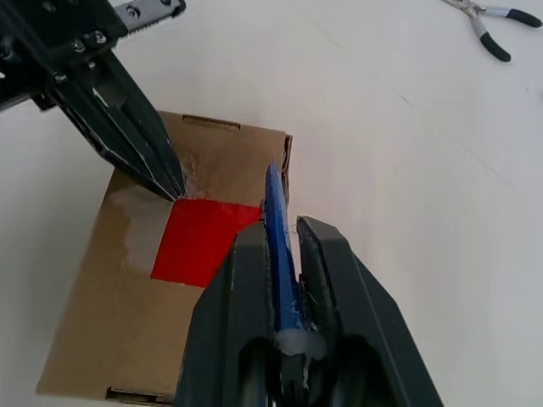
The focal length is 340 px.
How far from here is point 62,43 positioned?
0.423 ft

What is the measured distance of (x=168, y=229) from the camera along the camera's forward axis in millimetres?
166

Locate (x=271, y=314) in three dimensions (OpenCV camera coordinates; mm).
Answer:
(1, 20, 61)

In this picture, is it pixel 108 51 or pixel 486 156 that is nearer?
pixel 108 51

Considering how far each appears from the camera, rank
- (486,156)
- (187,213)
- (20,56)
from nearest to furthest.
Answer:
(20,56), (187,213), (486,156)

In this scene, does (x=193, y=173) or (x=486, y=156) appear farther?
(x=486, y=156)

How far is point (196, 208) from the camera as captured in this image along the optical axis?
0.173m

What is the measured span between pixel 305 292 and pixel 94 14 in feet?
0.469

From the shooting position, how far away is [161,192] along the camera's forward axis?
0.166 m

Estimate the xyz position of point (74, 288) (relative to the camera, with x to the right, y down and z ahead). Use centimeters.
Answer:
(-8.5, 3.8, 14.8)

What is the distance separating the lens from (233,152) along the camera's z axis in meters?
0.193

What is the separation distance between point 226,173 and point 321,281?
128mm

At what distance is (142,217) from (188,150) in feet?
0.151

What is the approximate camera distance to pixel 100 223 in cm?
16.1

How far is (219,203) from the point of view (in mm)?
177

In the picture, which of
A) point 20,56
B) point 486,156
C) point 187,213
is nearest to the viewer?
point 20,56

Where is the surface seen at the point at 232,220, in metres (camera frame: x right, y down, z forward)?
(-0.017, 0.008, 0.174)

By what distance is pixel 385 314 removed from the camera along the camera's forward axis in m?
0.062

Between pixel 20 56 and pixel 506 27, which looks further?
pixel 506 27

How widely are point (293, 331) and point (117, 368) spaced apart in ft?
0.356

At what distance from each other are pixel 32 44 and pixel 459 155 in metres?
0.310

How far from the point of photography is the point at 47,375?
13.1 cm

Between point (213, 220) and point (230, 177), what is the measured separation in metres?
0.028
